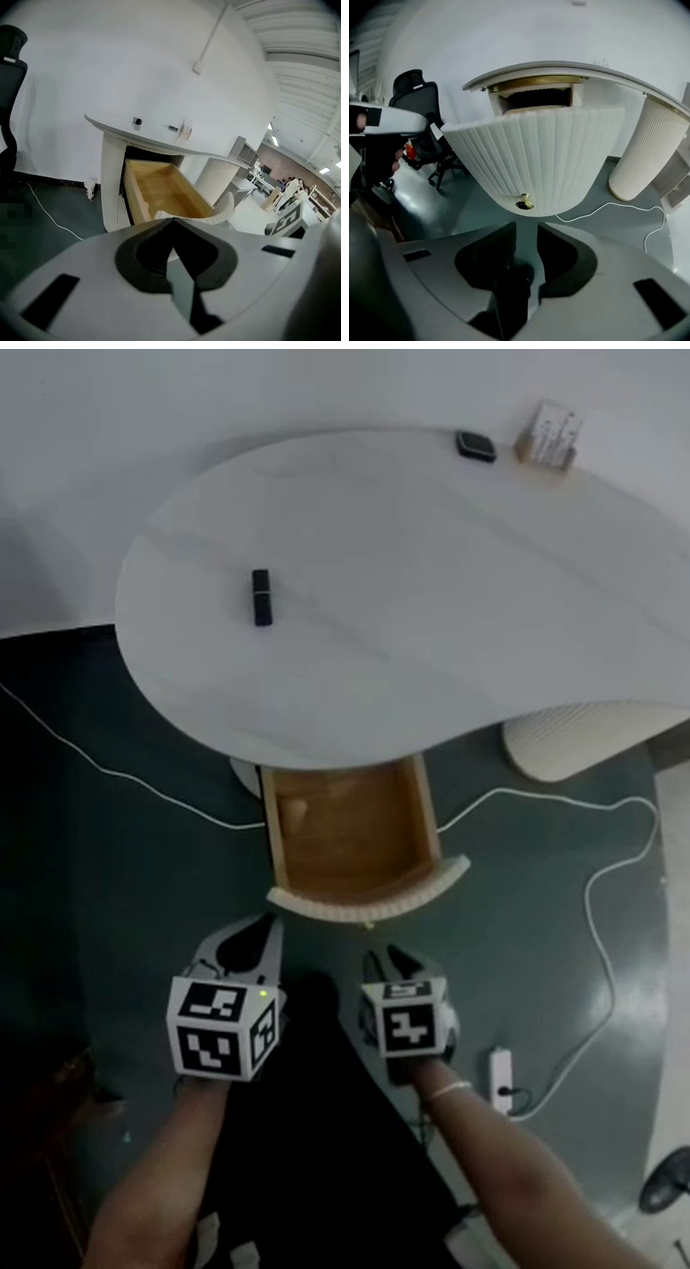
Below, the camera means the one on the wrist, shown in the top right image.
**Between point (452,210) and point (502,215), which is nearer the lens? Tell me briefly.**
Point (502,215), by the look of it.

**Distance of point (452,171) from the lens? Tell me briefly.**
Somewhere near 130.2 cm.

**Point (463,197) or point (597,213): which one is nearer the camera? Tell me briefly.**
Should be point (597,213).

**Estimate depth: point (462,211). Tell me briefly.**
Maybe 85.4 cm.

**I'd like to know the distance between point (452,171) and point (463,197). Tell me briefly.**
The distance is about 56.0 cm.

